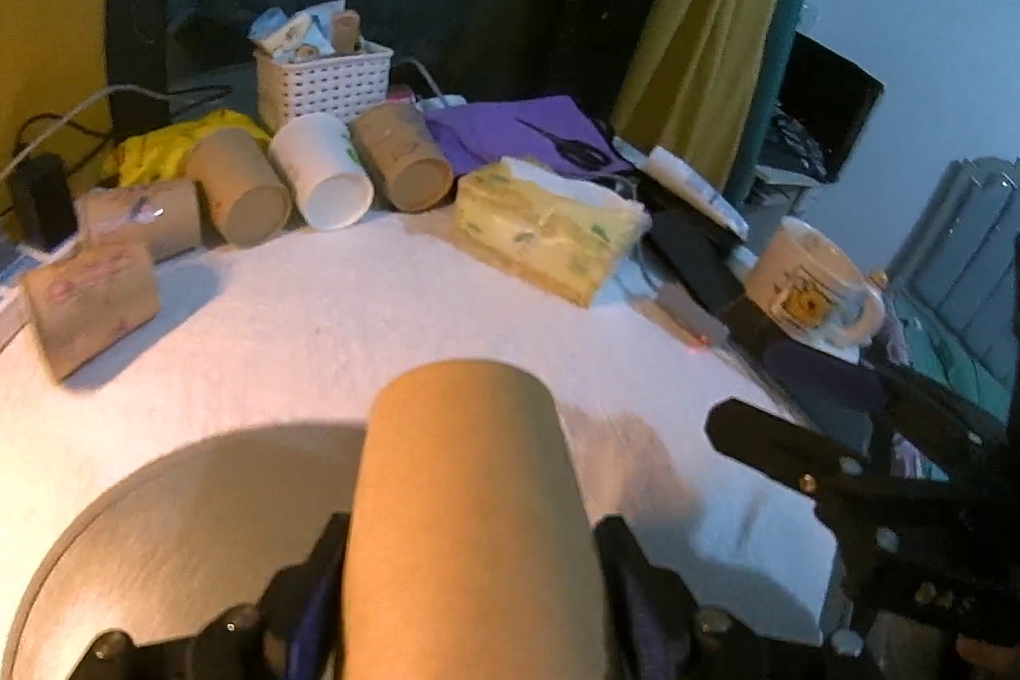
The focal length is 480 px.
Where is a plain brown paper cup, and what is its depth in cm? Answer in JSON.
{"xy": [474, 550], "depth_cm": 8.4}
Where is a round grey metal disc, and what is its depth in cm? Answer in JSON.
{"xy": [165, 566], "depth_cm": 16.7}
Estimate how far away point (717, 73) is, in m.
0.703
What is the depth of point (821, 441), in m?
0.109
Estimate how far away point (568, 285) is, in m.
0.313
